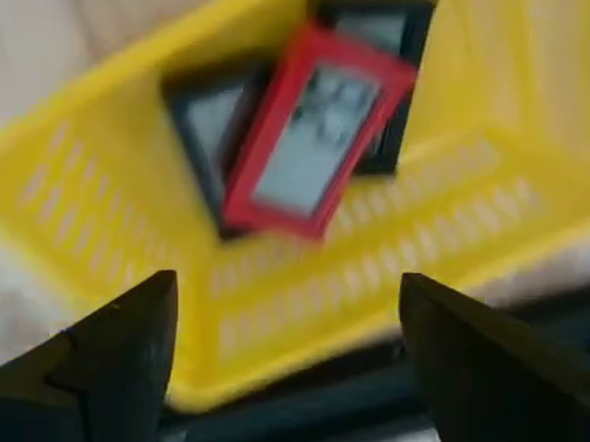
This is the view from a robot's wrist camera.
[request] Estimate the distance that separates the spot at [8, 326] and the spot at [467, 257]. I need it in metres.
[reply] Best guess: 0.185 metres.
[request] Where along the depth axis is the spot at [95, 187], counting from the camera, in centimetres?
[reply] Estimated at 15.0 centimetres.
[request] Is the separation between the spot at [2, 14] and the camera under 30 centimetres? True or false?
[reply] true
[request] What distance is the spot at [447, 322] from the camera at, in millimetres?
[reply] Roughly 88 millimetres from the viewpoint.
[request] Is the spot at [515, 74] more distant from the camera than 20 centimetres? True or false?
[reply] false
